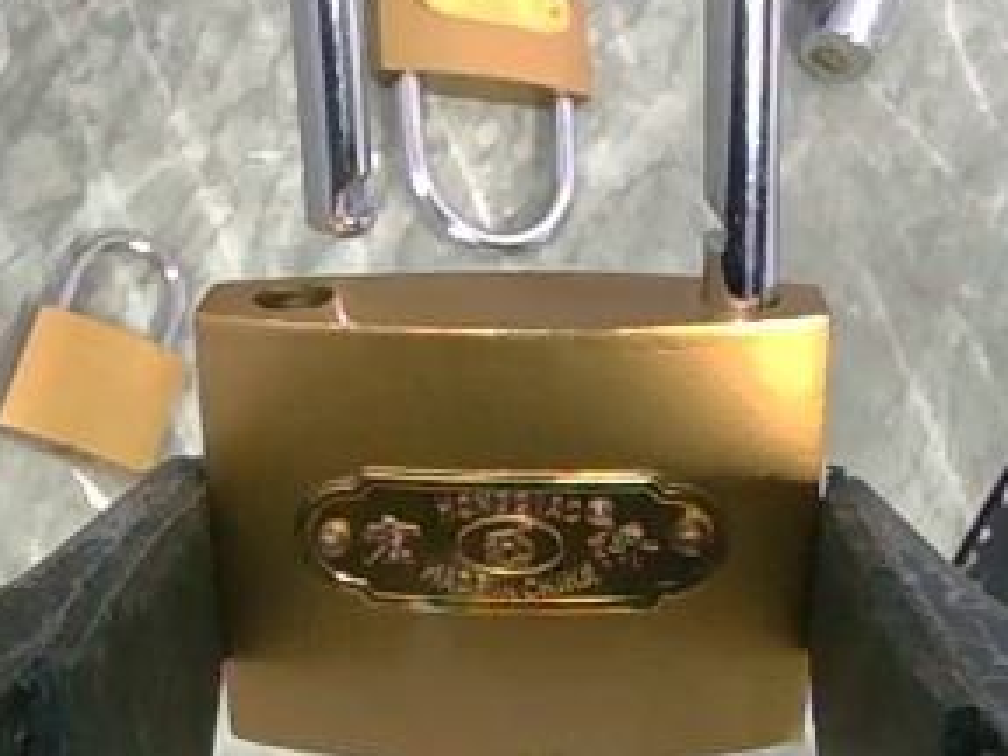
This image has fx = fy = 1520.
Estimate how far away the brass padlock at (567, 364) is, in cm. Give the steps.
Real size ≈ 5.4 cm
Opposite edges: (201, 397), (828, 341)
Size in the image = √((828 - 201)² + (397 - 341)²) = 629 px
Distance = focal length · real size / size in the image = 1520 · 5.4 / 629 = 13.0 cm
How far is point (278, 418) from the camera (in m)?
0.130
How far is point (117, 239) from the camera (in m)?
0.372
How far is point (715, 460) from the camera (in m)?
0.131
